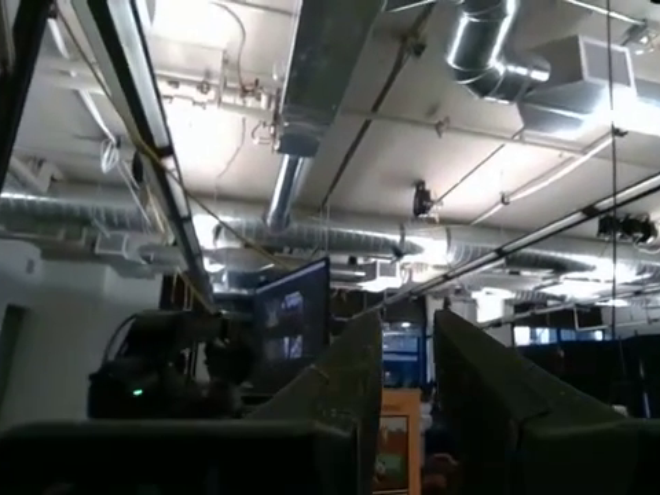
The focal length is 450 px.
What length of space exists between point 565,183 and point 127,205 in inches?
164.07

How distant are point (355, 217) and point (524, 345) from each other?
91.59 inches

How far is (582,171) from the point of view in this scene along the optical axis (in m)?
3.826

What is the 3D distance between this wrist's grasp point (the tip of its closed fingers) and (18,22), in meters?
0.917

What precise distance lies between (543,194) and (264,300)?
3594mm

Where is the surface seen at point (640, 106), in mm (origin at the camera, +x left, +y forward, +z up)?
(-1872, 2525, 853)

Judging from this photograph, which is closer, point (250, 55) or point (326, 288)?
point (326, 288)

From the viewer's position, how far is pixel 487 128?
3.397m

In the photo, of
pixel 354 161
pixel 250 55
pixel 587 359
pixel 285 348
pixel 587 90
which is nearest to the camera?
pixel 285 348

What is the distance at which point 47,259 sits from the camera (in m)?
5.533

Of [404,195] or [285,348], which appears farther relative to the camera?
[404,195]

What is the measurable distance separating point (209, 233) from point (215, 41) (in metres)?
2.573

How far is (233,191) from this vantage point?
4517 mm

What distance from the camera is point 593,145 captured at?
134.89 inches

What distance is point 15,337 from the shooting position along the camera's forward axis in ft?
16.909

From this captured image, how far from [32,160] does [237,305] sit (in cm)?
252.4

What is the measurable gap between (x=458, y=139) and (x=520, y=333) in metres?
2.658

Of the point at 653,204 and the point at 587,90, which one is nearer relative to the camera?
the point at 587,90

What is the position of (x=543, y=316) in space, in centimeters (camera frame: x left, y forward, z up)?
(-257.9, 515.2, -83.6)

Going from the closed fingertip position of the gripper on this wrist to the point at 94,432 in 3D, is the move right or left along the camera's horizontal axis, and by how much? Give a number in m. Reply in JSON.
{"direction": "left", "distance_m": 0.038}

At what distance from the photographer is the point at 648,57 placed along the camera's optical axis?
2509 millimetres

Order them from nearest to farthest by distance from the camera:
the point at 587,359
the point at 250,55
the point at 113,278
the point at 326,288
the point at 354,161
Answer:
the point at 326,288, the point at 250,55, the point at 354,161, the point at 587,359, the point at 113,278

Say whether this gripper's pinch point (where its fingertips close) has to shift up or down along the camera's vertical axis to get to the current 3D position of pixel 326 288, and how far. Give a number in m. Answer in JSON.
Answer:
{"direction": "down", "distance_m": 0.095}

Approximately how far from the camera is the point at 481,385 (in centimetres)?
7.5

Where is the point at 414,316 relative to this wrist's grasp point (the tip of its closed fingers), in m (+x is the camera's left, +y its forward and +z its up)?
(-1.026, 5.294, -0.832)

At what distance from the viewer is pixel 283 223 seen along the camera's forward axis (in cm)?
454.0

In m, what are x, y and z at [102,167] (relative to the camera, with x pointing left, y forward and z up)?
(1.882, 3.880, 0.670)
